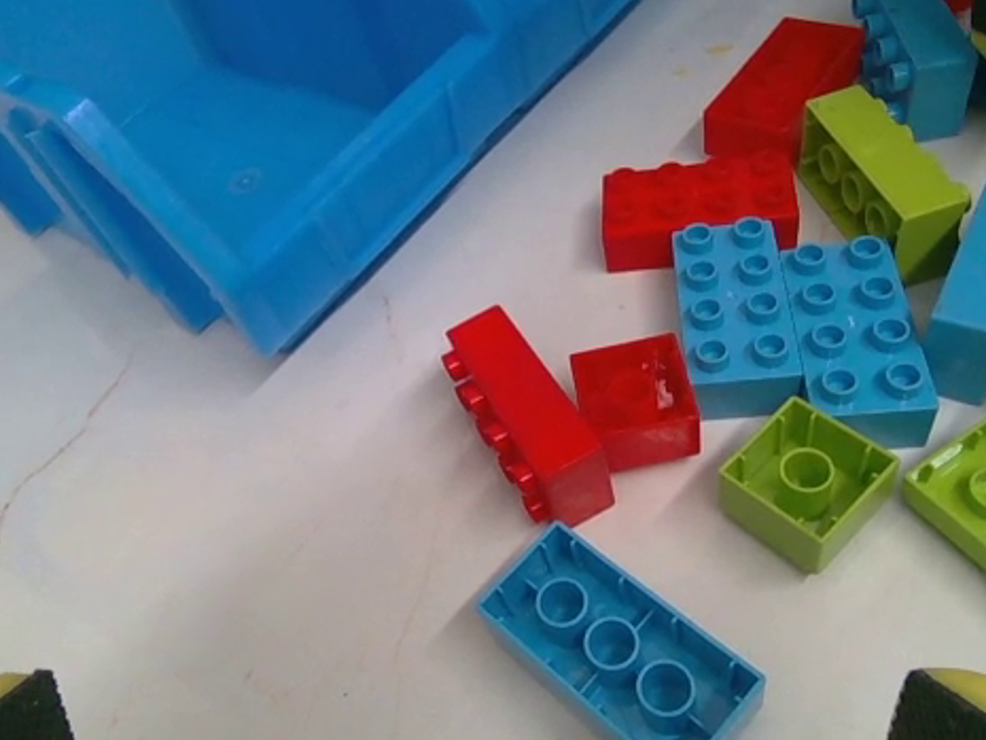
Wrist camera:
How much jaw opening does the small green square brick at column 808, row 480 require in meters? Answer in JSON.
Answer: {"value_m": 0.034}
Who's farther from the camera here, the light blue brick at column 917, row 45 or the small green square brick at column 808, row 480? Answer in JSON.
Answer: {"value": "light blue brick"}
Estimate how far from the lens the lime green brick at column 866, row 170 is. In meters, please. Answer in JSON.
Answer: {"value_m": 0.253}
